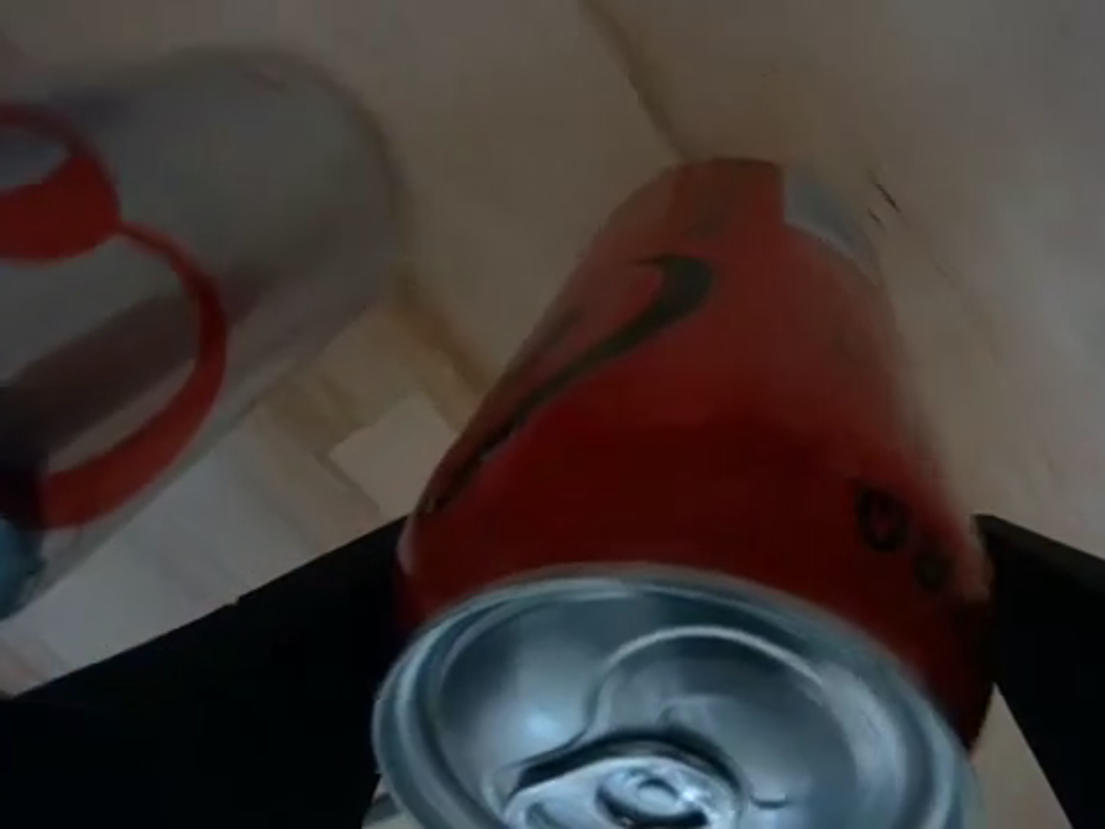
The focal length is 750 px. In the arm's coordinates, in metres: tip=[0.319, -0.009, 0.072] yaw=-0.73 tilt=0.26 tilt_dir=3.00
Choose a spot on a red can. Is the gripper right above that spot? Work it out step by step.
Red can: at (684, 394)
Spot straight below the gripper: (711, 550)
Offset right in the image ≈ -0.002 m
Offset up in the image ≈ 0.033 m
Image right, in the arm's axes = (cos(yaw), sin(yaw)) = (cos(-0.73), sin(-0.73)) = (0.745, -0.667)
Image up, in the arm's axes = (-sin(yaw), cos(yaw)) = (0.667, 0.745)
Move = offset right * image right + offset up * image up = -0.002 * (0.745, -0.667) + 0.033 * (0.667, 0.745) = (0.021, 0.026) m
Target = tip + move = (0.319, -0.009) + (0.021, 0.026) = (0.340, 0.017) m
Distance to move = sqrt(0.021^2 + 0.026^2) = 0.033 m
Lined up (within 0.02 m)? 0.033 >= 0.02, so no
